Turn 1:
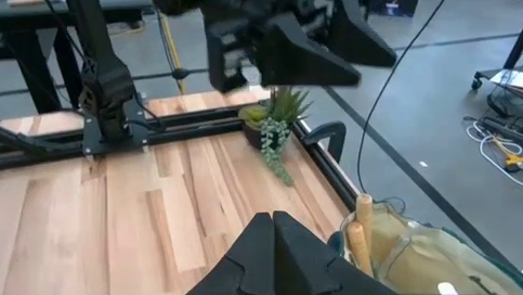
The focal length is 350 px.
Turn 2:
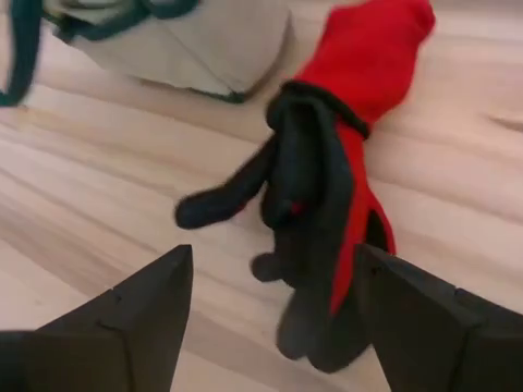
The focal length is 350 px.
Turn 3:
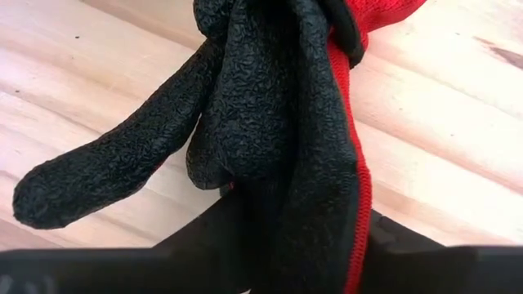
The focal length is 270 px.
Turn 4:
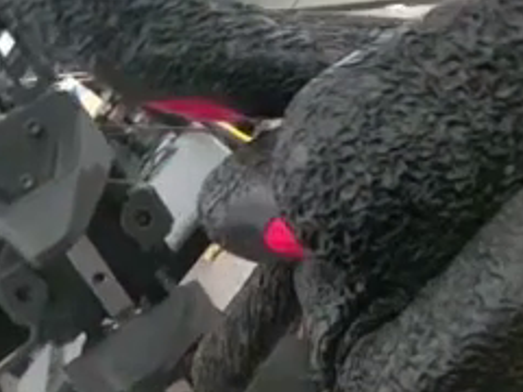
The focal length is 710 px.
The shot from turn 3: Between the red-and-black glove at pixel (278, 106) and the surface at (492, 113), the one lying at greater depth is the surface at (492, 113).
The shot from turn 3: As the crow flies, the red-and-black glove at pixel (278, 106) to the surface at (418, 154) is 3 inches.
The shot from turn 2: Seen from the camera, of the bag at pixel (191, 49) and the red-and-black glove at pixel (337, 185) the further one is the bag.
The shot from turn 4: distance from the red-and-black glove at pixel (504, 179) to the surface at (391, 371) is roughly 1 inch
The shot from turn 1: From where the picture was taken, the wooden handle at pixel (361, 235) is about 15 inches away.
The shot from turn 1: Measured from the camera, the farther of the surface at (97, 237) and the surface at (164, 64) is the surface at (164, 64).
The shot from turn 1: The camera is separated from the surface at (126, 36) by 135 inches.
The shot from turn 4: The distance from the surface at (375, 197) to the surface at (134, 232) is 8 inches.
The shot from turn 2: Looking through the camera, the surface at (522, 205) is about 7 inches away.
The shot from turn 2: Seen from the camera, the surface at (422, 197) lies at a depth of 8 inches.
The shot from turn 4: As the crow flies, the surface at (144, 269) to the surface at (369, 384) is 8 inches.
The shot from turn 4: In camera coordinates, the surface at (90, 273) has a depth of 11 inches.
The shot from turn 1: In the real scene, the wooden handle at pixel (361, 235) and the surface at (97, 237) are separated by 15 inches, point to point.
